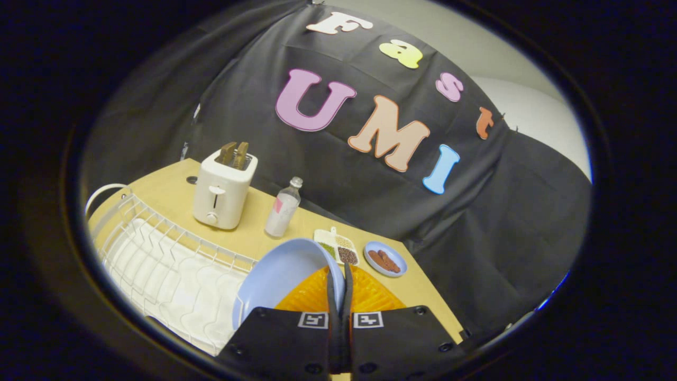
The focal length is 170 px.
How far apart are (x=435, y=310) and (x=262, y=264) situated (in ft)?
1.966

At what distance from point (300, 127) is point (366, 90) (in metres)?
0.349

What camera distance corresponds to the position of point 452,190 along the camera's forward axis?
856mm

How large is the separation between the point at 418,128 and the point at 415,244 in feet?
2.412

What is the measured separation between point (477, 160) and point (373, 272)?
0.997 meters

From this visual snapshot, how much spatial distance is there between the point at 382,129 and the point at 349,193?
0.365 meters

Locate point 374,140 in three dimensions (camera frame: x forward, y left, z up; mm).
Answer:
(713, -142, 284)

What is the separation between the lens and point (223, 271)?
9.90 inches

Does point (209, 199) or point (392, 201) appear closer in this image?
point (209, 199)

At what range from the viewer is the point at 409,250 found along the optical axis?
3.035 feet

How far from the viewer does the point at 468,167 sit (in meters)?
0.844

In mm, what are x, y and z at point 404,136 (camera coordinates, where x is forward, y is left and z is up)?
(725, -291, 322)

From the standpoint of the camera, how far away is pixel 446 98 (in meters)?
0.675

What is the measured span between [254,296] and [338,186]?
633 millimetres

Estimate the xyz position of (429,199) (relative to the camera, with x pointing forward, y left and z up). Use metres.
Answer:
(0.858, -0.475, -0.013)

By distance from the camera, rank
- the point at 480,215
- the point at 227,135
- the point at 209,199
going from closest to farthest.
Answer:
the point at 209,199, the point at 227,135, the point at 480,215

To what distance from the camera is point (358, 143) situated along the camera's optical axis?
2.316 ft

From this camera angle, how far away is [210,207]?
307mm

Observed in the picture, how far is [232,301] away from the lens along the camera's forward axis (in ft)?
0.652

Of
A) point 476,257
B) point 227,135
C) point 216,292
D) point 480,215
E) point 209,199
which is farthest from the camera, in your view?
point 480,215

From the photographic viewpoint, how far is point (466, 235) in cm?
86.8

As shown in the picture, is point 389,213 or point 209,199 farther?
point 389,213
